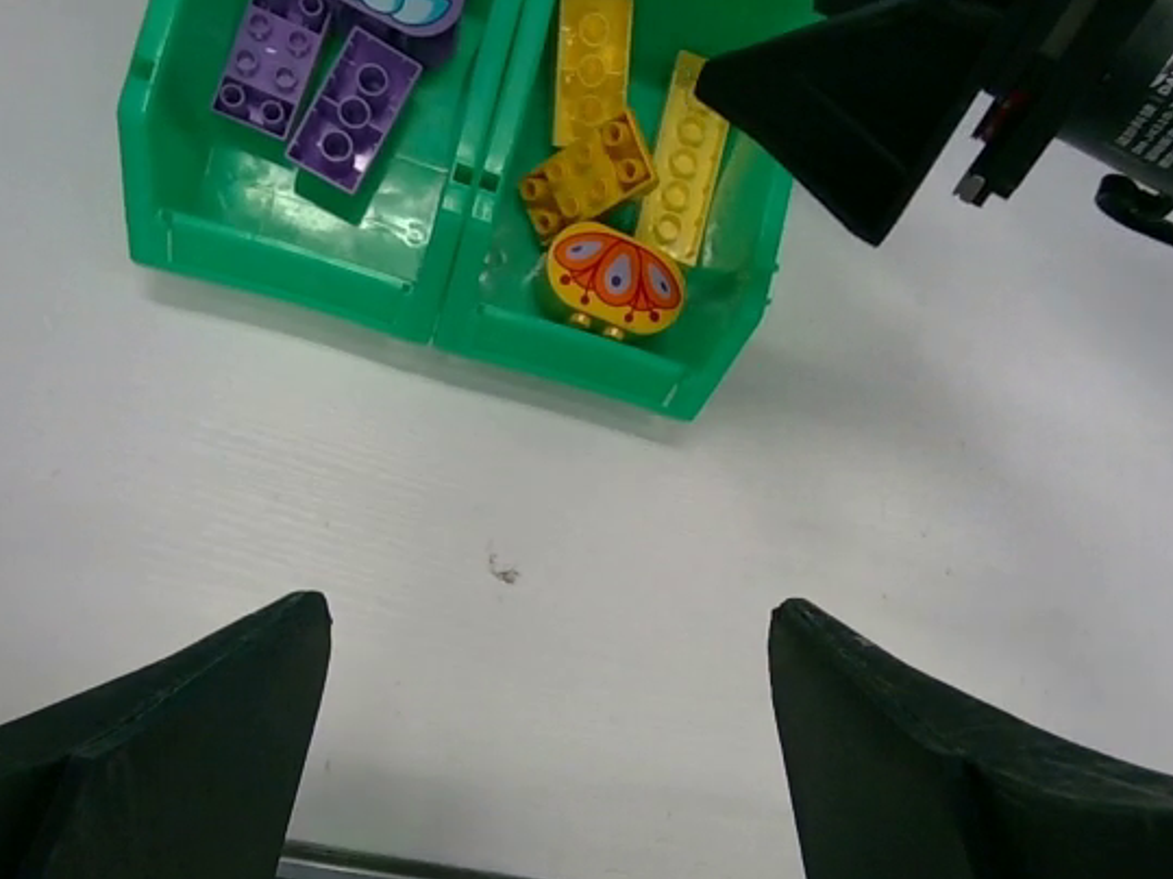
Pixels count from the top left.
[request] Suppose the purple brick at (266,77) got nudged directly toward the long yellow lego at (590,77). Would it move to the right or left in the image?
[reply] Right
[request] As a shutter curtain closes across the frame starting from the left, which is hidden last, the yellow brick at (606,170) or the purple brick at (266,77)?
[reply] The yellow brick
